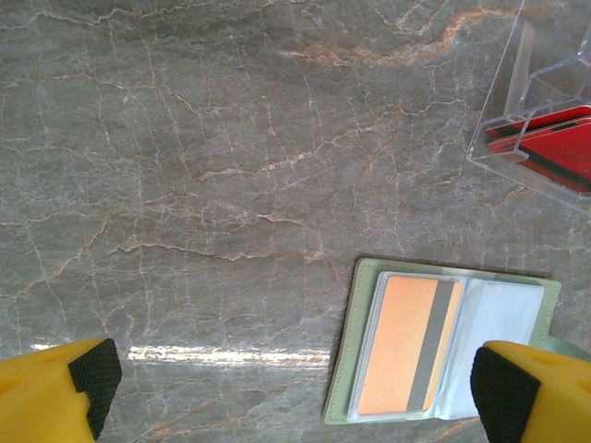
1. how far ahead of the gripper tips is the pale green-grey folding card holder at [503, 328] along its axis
Roughly 0.115 metres.
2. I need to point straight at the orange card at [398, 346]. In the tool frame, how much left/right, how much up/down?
Right by 0.061 metres; down by 0.088 metres.
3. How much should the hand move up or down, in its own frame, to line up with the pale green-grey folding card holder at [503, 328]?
Down by 0.093 metres.
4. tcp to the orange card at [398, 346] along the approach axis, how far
Roughly 0.093 metres.
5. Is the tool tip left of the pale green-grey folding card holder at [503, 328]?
Yes.
